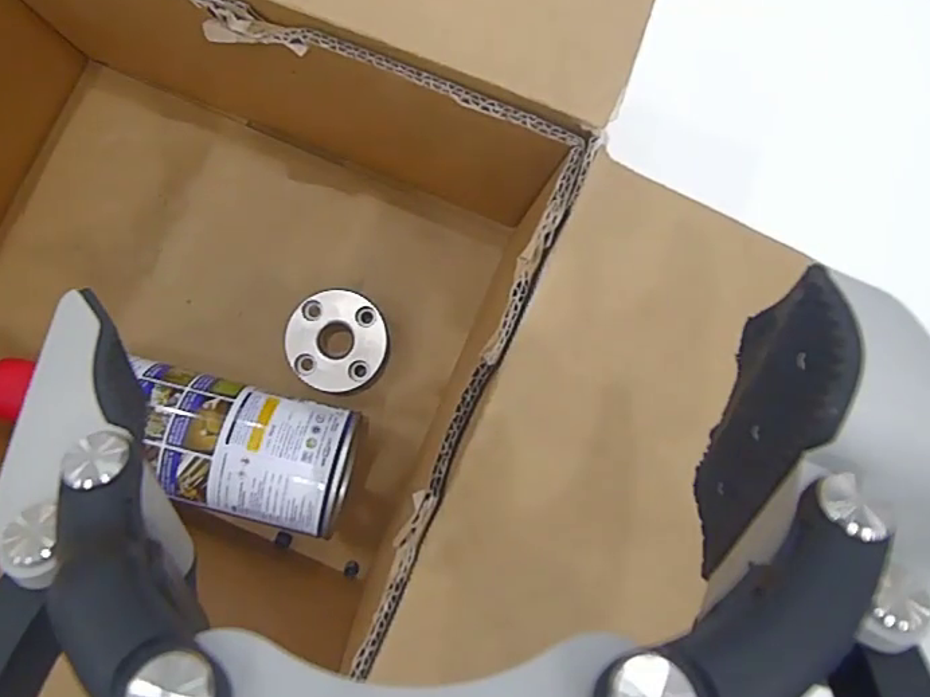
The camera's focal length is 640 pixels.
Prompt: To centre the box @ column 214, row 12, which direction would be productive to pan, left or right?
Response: Left

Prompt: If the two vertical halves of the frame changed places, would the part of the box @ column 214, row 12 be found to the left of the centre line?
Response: No

